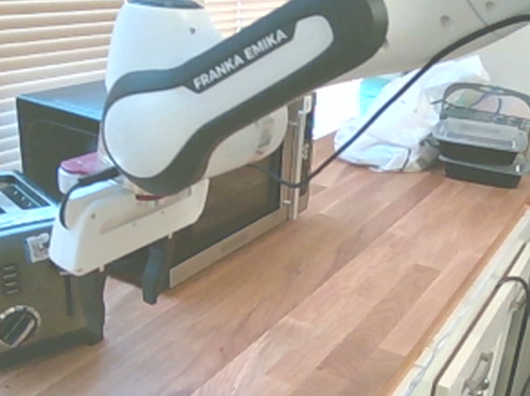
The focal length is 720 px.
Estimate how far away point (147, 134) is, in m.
0.542
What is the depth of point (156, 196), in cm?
58.1
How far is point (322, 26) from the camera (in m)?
0.486
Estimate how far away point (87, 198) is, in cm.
66.4
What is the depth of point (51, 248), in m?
0.674
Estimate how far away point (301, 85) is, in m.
0.503
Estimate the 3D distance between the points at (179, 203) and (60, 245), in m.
0.151
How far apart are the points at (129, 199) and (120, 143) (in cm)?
15.3
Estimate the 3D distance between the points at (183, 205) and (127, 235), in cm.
8.8
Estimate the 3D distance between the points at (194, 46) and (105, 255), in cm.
22.3
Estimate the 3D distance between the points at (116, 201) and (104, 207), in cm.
1.7
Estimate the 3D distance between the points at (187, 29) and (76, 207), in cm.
18.9
